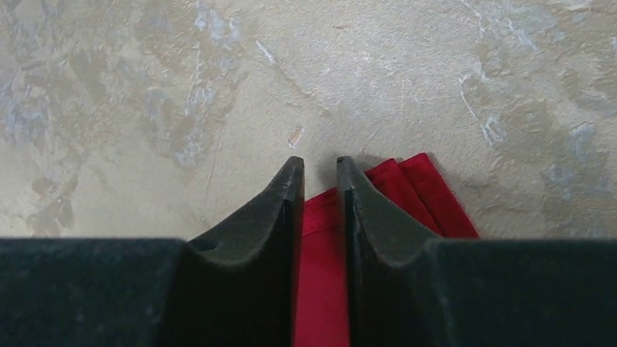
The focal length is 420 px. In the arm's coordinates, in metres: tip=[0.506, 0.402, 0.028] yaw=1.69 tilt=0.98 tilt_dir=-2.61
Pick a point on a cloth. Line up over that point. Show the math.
Cloth: pixel (409, 181)
Spot straight below the gripper: (331, 162)
Gap right in the image ~ 0.031 m
Gap up in the image ~ -0.005 m
Image right, in the arm's axes = (cos(yaw), sin(yaw)) = (cos(1.69), sin(1.69)) = (-0.119, 0.993)
Image up, in the arm's axes = (-sin(yaw), cos(yaw)) = (-0.993, -0.119)
Move = gap right * image right + gap up * image up = 0.031 * (-0.119, 0.993) + (-0.005) * (-0.993, -0.119) = (0.001, 0.031) m
Target = tip + move = (0.506, 0.402) + (0.001, 0.031) = (0.507, 0.433) m
Distance to move = sqrt(0.001**2 + 0.031**2) = 0.031 m
Lined up before moving (within 0.02 m)? 0.031 >= 0.02, so no
